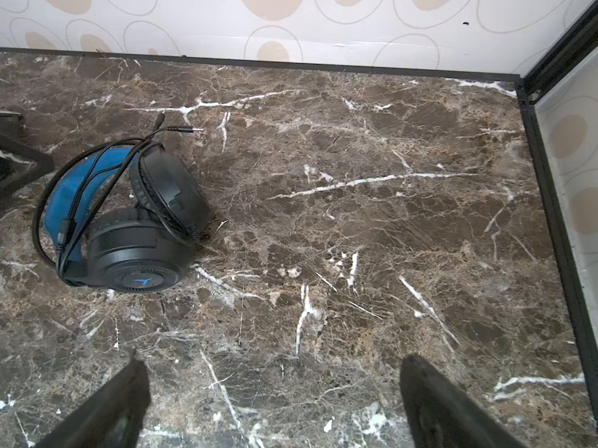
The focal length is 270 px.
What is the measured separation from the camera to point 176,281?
11.24 inches

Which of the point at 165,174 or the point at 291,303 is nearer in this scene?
the point at 165,174

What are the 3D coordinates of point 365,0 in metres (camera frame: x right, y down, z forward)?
(0.092, -0.297, 0.383)

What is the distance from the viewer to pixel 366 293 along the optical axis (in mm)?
321

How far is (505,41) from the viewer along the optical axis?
42.0 centimetres

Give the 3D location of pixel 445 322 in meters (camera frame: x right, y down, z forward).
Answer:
(0.158, 0.101, 0.313)

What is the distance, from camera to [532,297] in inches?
12.79

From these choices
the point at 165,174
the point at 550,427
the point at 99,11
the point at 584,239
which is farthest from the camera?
the point at 99,11

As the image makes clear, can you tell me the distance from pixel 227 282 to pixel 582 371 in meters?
0.380

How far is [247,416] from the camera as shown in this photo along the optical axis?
27.5cm

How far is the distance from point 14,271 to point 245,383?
0.323m

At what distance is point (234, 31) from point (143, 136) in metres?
0.222

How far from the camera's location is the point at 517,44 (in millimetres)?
422

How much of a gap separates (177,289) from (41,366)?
0.165 m

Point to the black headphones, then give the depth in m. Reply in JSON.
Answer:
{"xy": [142, 221], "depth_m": 0.252}

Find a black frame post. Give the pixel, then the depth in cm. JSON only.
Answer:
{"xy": [550, 190], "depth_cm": 41.6}

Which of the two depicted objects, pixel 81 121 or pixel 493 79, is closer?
pixel 81 121

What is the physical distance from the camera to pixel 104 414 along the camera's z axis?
6.8 centimetres

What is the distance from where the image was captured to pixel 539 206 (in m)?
0.362
